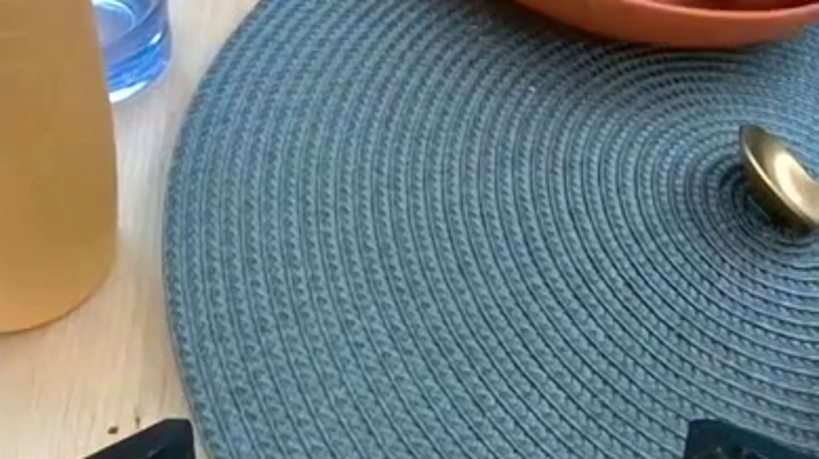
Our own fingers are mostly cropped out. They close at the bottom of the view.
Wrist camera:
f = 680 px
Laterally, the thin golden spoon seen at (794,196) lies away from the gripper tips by 0.118 metres to the right.
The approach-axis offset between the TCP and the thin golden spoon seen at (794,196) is 0.110 metres.
